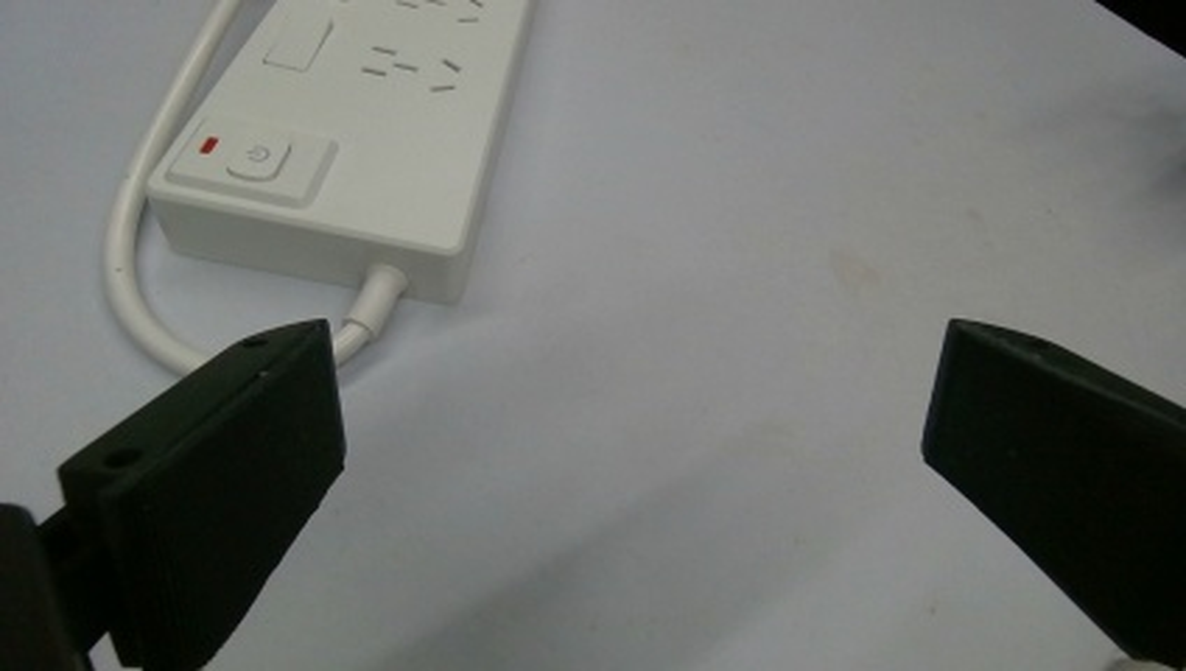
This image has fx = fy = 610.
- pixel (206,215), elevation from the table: 0.7 inches
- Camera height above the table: 6.2 inches
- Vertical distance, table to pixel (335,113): 0.9 inches
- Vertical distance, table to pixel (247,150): 1.0 inches
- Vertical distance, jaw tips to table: 2.4 inches
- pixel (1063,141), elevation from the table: 0.0 inches
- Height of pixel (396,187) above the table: 0.9 inches
